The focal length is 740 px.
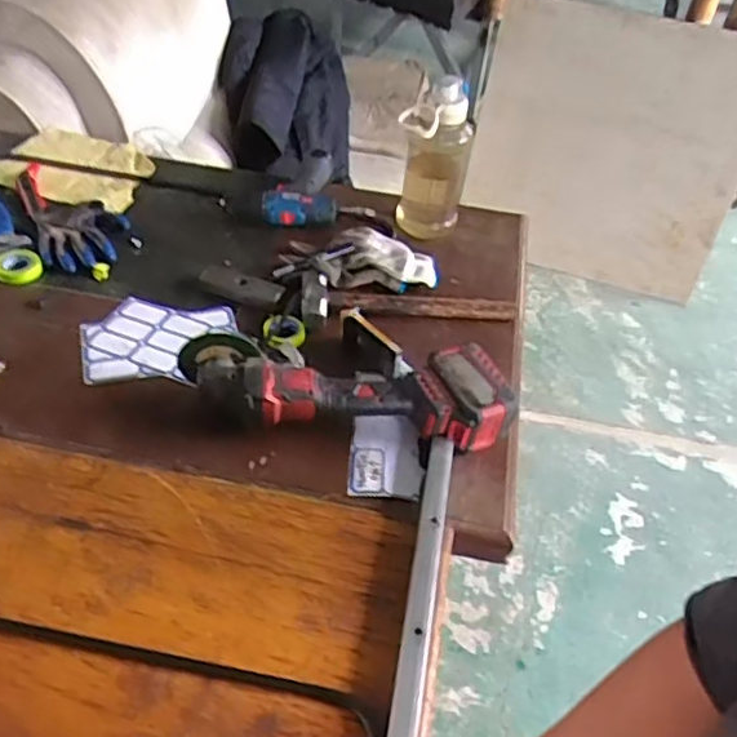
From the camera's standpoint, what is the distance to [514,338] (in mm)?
1063

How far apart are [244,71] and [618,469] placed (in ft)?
5.221

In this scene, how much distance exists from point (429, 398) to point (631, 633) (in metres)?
1.000

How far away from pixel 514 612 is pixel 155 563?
104.5cm

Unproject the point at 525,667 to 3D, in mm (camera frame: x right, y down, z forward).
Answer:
(323, 614, 1513)

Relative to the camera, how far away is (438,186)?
123.9 cm

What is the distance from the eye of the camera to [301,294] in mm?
1079

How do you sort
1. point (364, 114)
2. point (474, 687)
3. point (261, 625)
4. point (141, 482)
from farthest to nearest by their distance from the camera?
point (364, 114), point (474, 687), point (141, 482), point (261, 625)

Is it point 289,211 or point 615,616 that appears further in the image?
point 615,616

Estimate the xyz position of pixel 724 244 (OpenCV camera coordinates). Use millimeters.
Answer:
(1188, -412, 2520)

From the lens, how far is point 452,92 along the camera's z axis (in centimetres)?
114.5

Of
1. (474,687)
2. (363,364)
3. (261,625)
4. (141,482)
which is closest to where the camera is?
(261,625)

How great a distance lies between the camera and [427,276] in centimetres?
115.1

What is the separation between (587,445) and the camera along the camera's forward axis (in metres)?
1.951

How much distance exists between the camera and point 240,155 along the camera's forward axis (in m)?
2.232

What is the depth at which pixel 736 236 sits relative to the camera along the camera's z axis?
260.0 centimetres

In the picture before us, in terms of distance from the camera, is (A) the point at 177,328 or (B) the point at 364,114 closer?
(A) the point at 177,328

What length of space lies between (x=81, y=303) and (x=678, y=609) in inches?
55.22

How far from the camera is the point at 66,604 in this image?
2.389 feet

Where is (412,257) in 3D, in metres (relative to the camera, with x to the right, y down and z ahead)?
(0.066, -0.168, 1.132)

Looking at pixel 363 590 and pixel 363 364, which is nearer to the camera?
pixel 363 590

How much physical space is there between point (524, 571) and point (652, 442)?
57.5cm

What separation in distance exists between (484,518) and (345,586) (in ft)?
0.587
